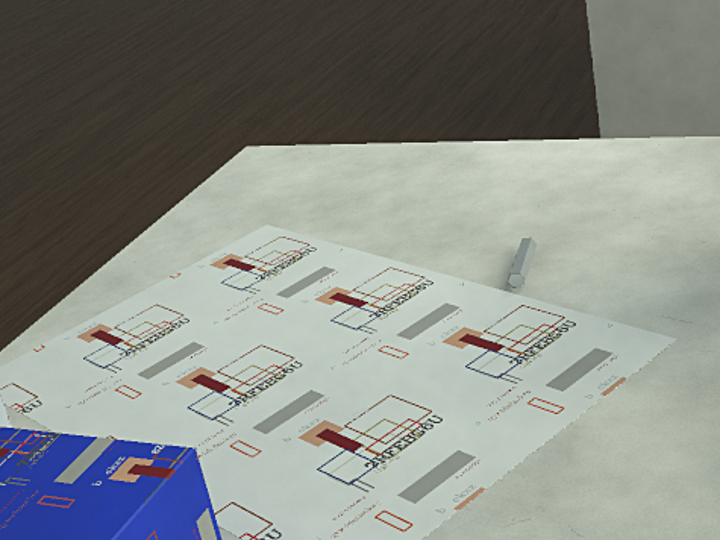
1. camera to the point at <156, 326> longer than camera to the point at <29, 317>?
no
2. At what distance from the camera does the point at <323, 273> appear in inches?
28.2
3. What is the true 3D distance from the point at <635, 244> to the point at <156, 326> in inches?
10.2
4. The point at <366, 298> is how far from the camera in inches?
26.8
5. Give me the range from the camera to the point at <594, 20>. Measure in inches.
88.1
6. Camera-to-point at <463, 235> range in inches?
28.6
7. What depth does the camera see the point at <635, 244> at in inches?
26.7
